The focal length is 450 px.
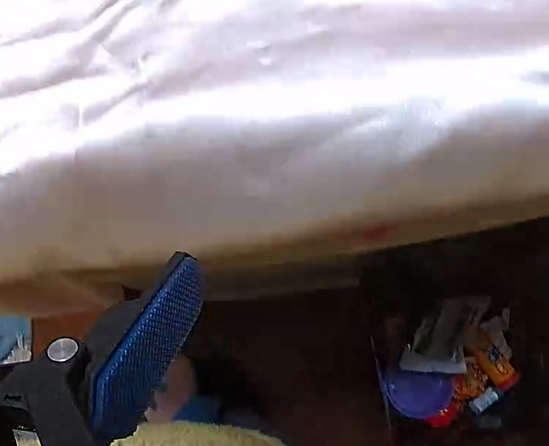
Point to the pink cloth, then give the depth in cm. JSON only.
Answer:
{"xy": [314, 11], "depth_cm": 15.7}

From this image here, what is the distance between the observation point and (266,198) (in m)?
0.147

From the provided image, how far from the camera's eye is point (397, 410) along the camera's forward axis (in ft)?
1.466

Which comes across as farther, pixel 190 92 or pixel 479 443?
pixel 479 443

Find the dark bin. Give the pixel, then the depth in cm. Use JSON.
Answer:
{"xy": [445, 370], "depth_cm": 43.8}

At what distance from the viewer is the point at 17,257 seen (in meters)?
0.158

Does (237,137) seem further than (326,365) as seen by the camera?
No

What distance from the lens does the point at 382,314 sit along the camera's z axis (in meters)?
0.483

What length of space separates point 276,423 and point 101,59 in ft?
1.462

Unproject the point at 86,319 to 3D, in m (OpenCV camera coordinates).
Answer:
(-0.251, 0.134, 0.547)

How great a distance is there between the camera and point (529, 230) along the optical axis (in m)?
0.285

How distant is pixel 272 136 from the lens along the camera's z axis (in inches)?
5.61

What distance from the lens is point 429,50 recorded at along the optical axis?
0.145 m

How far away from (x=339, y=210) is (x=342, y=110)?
0.033 metres

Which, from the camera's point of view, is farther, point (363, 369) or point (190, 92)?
point (363, 369)

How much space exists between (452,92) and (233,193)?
8.2 cm

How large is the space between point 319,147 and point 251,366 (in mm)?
417

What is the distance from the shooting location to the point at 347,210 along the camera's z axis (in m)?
0.149

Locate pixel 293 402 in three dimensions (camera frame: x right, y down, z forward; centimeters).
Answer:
(1.2, 21.0, 49.3)
